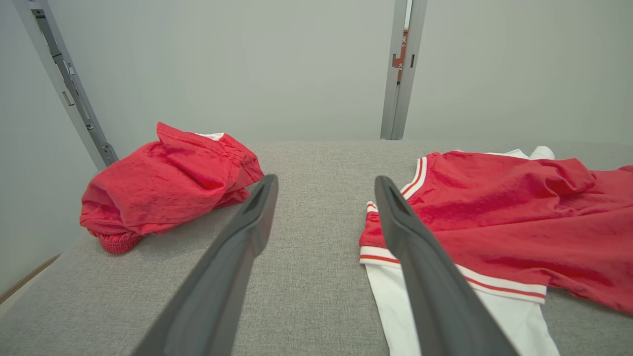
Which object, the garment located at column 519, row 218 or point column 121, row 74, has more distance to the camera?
point column 121, row 74
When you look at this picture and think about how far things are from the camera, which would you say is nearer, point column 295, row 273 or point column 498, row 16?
point column 295, row 273
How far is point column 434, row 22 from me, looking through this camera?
63.4cm
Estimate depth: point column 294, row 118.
78.8cm
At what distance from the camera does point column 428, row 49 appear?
66.8cm
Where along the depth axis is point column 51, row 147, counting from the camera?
52.1cm
